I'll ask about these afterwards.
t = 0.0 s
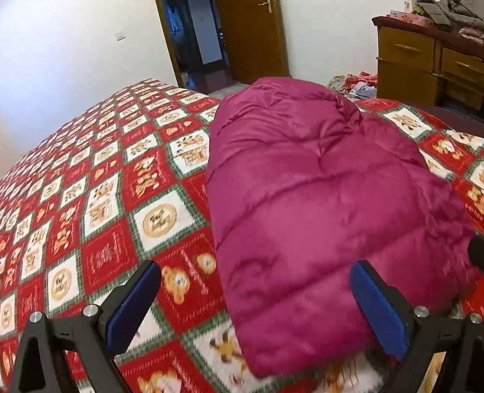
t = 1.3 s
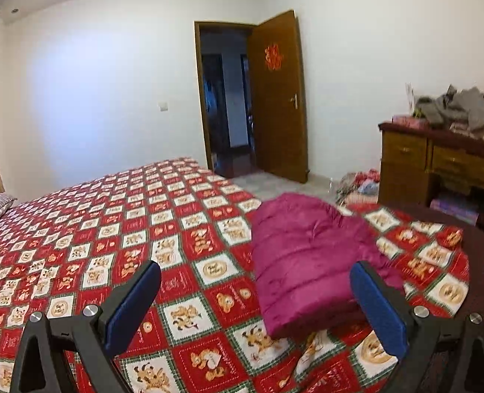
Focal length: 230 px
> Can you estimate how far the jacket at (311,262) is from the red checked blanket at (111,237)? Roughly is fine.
about 60 cm
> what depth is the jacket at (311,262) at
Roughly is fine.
about 33 cm
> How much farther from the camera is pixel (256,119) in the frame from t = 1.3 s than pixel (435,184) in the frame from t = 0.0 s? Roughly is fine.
281 cm
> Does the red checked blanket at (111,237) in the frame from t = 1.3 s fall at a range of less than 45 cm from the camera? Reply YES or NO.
NO
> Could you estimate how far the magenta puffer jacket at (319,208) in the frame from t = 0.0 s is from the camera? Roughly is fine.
about 15 cm
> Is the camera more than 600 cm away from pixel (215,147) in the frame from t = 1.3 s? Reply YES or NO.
NO
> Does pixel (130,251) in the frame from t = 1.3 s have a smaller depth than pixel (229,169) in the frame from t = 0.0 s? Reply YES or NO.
NO
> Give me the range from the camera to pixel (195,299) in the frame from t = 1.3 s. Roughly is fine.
about 39 cm
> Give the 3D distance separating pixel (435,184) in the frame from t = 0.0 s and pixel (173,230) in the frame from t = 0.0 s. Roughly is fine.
about 29 cm
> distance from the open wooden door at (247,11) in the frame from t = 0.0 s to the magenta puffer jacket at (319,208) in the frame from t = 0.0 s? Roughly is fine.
about 251 cm
